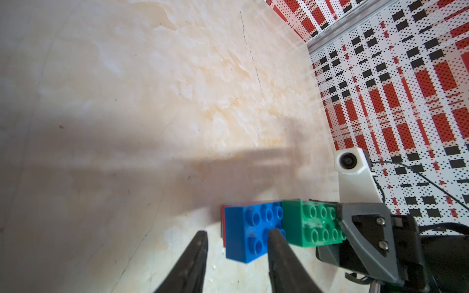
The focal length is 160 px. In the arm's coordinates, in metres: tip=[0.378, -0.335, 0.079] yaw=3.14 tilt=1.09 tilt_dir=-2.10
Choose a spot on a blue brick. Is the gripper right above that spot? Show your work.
Blue brick: at (250, 220)
Going straight down, the gripper lands at: (182, 232)
Offset right in the picture ≈ 0.016 m
Offset up in the picture ≈ 0.009 m
Picture right, in the arm's axes = (cos(yaw), sin(yaw)) = (cos(3.14), sin(3.14)) = (-1.000, 0.002)
Picture up, in the arm's axes = (-sin(yaw), cos(yaw)) = (-0.002, -1.000)
Move = offset right · picture right + offset up · picture up = 0.016 · (-1.000, 0.002) + 0.009 · (-0.002, -1.000) = (-0.016, -0.009) m
Goal = tip + move = (0.378, -0.335) + (-0.016, -0.009) = (0.362, -0.344) m
Distance to move = √((-0.016)² + (-0.009)²) = 0.018 m
Lined up (within 0.02 m)? 0.018 < 0.02, so yes
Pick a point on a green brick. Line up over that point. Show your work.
Green brick: at (310, 223)
Going straight down, the gripper lands at: (182, 232)
Offset right in the picture ≈ 0.070 m
Offset up in the picture ≈ 0.006 m
Picture right, in the arm's axes = (cos(yaw), sin(yaw)) = (cos(3.14), sin(3.14)) = (-1.000, 0.002)
Picture up, in the arm's axes = (-sin(yaw), cos(yaw)) = (-0.002, -1.000)
Move = offset right · picture right + offset up · picture up = 0.070 · (-1.000, 0.002) + 0.006 · (-0.002, -1.000) = (-0.070, -0.006) m
Goal = tip + move = (0.378, -0.335) + (-0.070, -0.006) = (0.308, -0.341) m
Distance to move = √((-0.070)² + (-0.006)²) = 0.070 m
Lined up already (within 0.02 m)? 0.070 ≥ 0.02, so no
